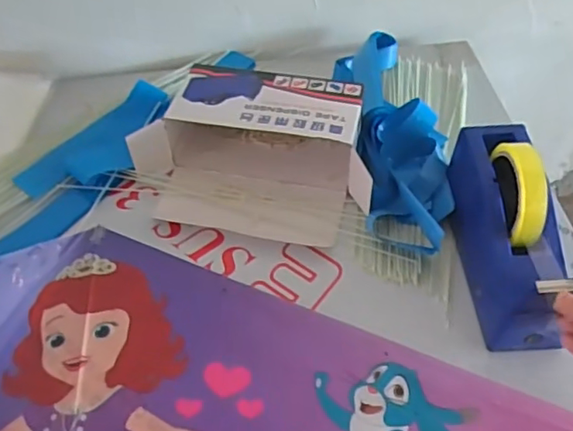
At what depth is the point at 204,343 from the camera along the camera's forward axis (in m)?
0.537

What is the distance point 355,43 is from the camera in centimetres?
81.0

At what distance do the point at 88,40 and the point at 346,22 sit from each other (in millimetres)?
361

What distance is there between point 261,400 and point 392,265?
0.617 feet

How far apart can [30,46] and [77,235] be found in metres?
0.320

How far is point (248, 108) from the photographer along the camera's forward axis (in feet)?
2.057

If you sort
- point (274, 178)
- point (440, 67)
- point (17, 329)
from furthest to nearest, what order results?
point (440, 67) > point (274, 178) > point (17, 329)

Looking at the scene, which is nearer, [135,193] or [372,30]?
[135,193]

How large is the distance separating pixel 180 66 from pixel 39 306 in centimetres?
40.7

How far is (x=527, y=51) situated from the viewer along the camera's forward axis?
0.872 metres

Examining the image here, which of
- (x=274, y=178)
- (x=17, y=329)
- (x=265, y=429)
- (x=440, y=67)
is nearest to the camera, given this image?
(x=265, y=429)

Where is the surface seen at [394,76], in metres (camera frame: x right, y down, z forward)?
(0.145, -0.187, 0.767)

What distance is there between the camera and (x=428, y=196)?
0.615 m

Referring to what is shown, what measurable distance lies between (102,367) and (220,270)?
0.146 m

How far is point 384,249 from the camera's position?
59.0 centimetres

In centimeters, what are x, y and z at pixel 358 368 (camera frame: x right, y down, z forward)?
(6.5, 13.8, 51.4)

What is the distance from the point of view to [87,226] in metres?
0.629

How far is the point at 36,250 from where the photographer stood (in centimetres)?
59.4

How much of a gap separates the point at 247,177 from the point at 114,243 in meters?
0.164

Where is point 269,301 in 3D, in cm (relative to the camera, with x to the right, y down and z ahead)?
(-1.7, 8.5, 56.3)

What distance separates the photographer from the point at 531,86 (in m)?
0.923

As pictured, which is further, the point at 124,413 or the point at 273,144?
the point at 273,144
